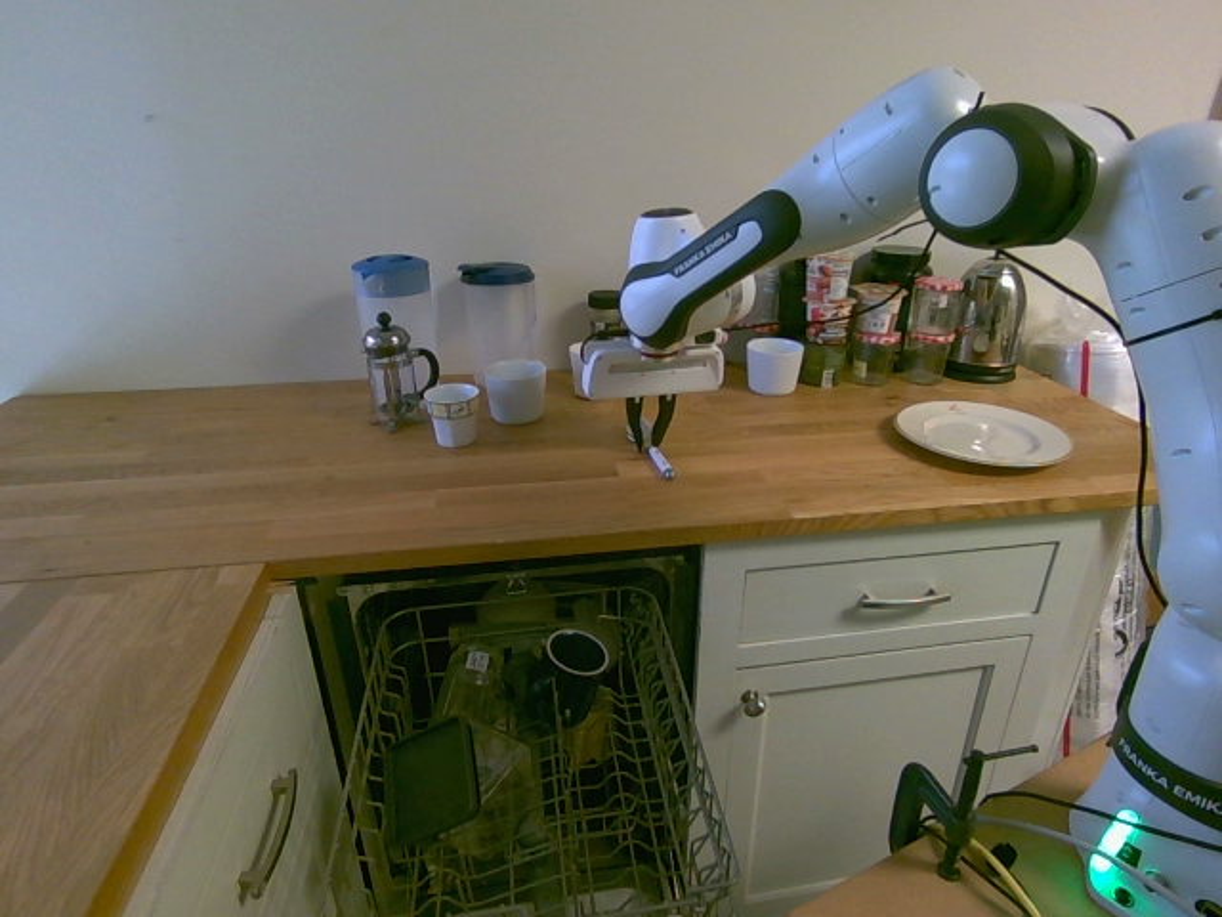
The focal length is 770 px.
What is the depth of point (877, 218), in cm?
71.8
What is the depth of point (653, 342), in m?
0.878
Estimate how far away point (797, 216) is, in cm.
73.2
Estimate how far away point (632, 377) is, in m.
1.053
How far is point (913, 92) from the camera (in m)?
0.648
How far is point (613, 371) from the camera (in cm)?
104.4
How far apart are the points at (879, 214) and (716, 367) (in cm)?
38.6
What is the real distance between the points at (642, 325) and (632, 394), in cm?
20.9
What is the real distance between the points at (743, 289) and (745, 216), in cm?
16.5
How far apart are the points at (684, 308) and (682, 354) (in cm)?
21.1
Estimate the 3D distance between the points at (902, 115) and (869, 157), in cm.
4.1
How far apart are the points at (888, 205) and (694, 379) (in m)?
0.418
